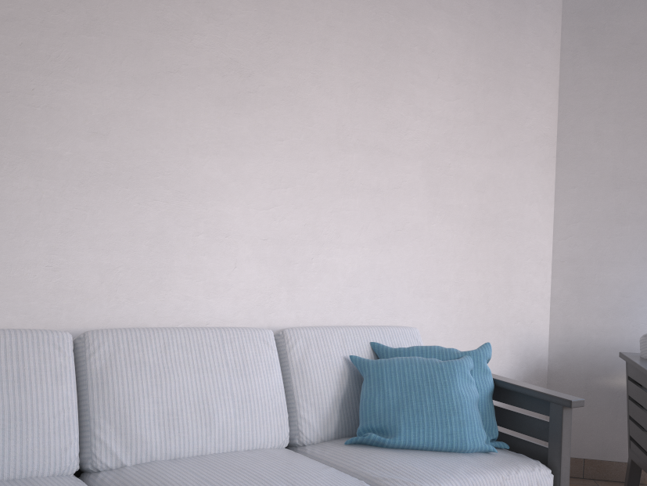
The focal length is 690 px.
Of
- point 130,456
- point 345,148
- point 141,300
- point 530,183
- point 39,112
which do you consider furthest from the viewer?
point 530,183

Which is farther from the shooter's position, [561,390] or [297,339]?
[561,390]

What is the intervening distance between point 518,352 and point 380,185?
3.79ft

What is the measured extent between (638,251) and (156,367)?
8.26ft

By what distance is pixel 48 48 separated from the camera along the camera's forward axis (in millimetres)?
2059

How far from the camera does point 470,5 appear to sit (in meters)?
3.16

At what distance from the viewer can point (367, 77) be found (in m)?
2.80

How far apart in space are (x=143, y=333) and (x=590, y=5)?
9.22 ft

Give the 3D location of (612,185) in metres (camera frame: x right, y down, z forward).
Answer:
(1.42, -0.29, 3.49)

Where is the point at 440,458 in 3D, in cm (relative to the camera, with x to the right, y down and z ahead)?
(35, 65, 210)

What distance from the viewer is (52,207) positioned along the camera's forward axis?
2.06 metres

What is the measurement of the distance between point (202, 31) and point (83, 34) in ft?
1.36

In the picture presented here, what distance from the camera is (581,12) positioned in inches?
140

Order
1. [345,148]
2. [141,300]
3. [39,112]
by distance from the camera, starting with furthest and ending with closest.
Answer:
[345,148], [141,300], [39,112]

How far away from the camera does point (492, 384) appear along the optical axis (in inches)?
94.5

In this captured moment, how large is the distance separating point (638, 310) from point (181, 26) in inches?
100

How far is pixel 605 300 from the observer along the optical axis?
3472 mm

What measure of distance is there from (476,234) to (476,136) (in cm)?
44

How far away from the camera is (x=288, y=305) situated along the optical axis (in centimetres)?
257

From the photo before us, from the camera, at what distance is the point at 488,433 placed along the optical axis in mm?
2308

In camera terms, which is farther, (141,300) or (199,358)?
(141,300)

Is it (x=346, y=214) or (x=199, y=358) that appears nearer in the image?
(x=199, y=358)

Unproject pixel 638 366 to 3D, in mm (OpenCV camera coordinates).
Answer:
(1330, 522, 2976)
